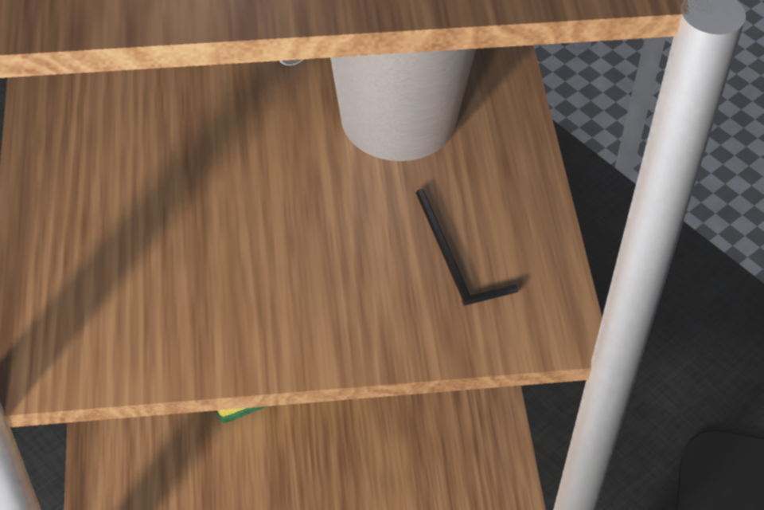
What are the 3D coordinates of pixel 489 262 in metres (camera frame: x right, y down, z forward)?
(0.044, 0.003, 0.566)

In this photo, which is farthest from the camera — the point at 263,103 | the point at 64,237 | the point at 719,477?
the point at 719,477

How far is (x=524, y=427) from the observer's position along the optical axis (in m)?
0.730

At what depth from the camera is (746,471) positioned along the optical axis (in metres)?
0.923

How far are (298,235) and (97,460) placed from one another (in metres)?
0.213

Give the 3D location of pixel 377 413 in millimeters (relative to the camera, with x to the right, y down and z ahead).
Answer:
(-2, 84, 733)

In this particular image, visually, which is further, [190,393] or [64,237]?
[64,237]

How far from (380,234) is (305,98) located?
3.35 inches

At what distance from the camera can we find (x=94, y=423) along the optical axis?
2.382ft

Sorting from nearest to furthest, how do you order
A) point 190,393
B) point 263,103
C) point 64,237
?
point 190,393
point 64,237
point 263,103

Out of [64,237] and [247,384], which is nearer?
[247,384]

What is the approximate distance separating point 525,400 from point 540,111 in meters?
0.385

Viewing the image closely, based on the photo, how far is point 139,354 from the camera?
1.754ft

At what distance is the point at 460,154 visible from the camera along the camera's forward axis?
602mm

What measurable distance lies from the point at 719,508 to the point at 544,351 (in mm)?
419

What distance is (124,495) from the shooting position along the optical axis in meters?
0.701

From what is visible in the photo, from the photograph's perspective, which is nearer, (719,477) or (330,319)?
(330,319)

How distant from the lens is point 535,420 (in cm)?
95.5

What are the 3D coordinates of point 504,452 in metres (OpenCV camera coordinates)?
(0.065, 0.103, 0.720)

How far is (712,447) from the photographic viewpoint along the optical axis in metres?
0.933

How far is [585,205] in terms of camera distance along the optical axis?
1075 millimetres

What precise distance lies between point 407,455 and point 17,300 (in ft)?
0.812

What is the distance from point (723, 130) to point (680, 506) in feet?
4.921
